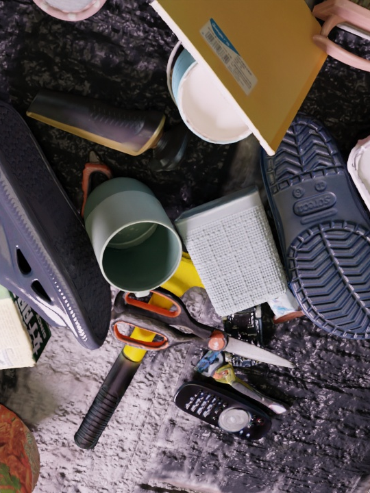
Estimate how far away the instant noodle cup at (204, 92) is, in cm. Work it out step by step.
Edge pixels: (172, 50), (243, 139)
Real span across the line of sight ≈ 10.7 cm
Span in pixels = sqrt((243 - 172)^2 + (139 - 50)^2) = 114 px
Focal length ≈ 630 px
Depth = focal length * real span / span in pixels = 630 * 10.7 / 114 = 59.1 cm
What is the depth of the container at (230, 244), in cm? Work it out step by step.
Edge pixels: (213, 200), (253, 307)
Real span across the line of sight ≈ 12.0 cm
Span in pixels = sqrt((253 - 213)^2 + (307 - 200)^2) = 114 px
Depth = focal length * real span / span in pixels = 630 * 12.0 / 114 = 66.3 cm
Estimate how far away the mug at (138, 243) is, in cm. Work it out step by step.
Edge pixels: (101, 183), (157, 287)
Real span across the line of sight ≈ 12.3 cm
Span in pixels = sqrt((157 - 101)^2 + (287 - 183)^2) = 118 px
Depth = focal length * real span / span in pixels = 630 * 12.3 / 118 = 65.7 cm
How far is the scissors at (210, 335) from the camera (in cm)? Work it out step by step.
Edge pixels: (117, 340), (289, 361)
Real span across the line of sight ≈ 19.8 cm
Span in pixels = sqrt((289 - 117)^2 + (361 - 340)^2) = 173 px
Depth = focal length * real span / span in pixels = 630 * 19.8 / 173 = 72.1 cm
